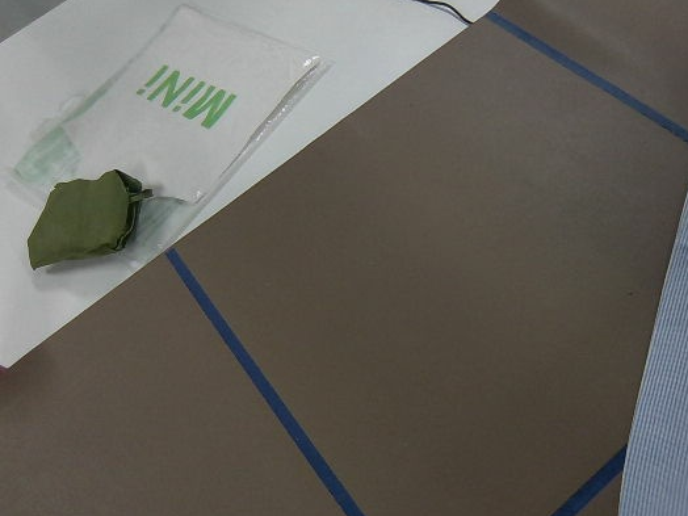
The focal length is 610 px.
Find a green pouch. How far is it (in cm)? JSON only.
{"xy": [88, 217], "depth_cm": 70.2}
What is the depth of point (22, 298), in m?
0.70
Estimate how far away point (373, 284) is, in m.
0.51
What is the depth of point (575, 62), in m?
0.58
